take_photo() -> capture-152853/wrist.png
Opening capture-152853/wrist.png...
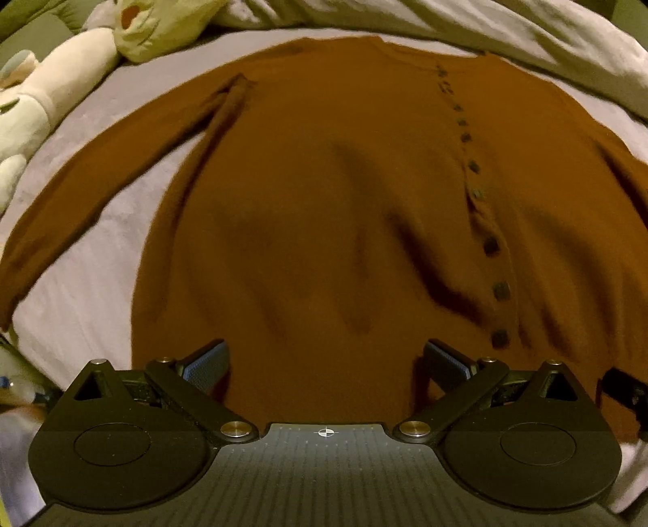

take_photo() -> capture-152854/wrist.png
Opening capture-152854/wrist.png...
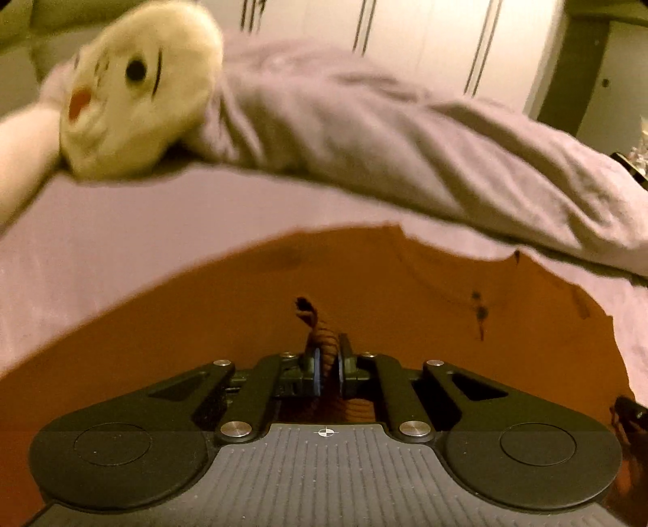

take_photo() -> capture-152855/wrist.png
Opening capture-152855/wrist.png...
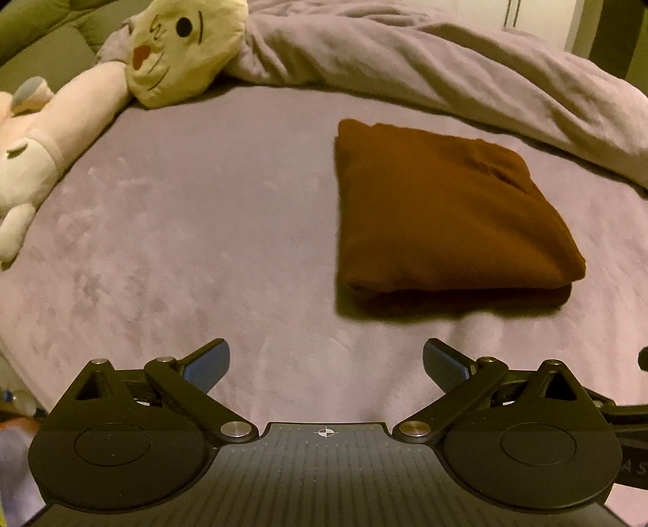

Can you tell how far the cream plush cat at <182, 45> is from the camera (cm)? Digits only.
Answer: 37.9
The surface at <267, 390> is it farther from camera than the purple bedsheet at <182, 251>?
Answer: nope
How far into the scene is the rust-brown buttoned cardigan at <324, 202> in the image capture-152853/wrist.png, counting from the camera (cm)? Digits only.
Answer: 18.4
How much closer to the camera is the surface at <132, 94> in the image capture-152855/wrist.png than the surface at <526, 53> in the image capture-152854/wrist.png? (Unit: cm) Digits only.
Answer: 84.3
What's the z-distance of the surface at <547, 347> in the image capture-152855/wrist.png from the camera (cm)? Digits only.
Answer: 20.7
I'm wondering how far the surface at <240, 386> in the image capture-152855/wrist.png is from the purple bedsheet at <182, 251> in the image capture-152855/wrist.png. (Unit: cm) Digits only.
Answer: 14.2
